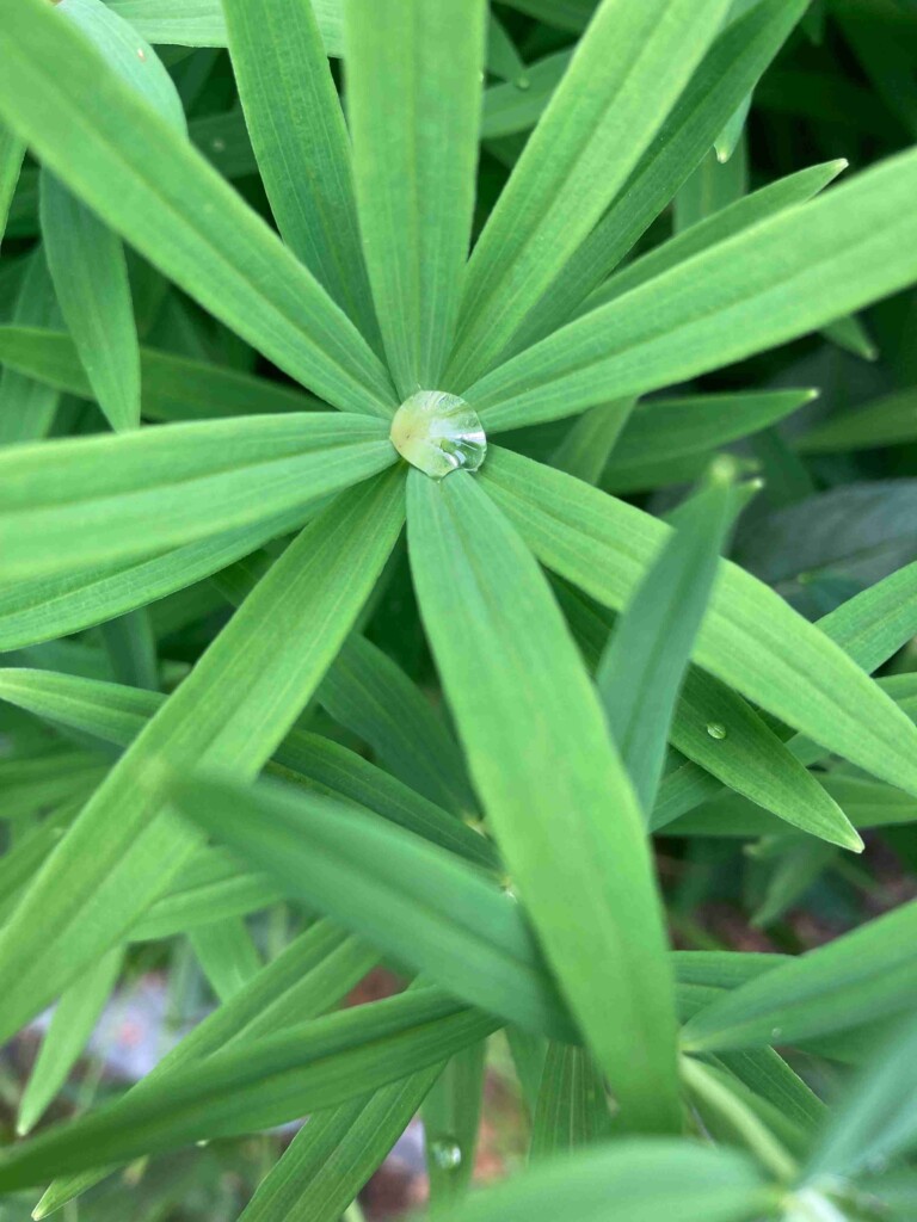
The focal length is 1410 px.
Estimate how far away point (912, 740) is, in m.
0.12
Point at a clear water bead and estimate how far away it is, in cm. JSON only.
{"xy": [438, 434], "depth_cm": 12.8}
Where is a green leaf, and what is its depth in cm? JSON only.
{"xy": [551, 779], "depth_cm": 10.2}
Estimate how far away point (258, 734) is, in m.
0.12
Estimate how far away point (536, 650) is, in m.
0.11
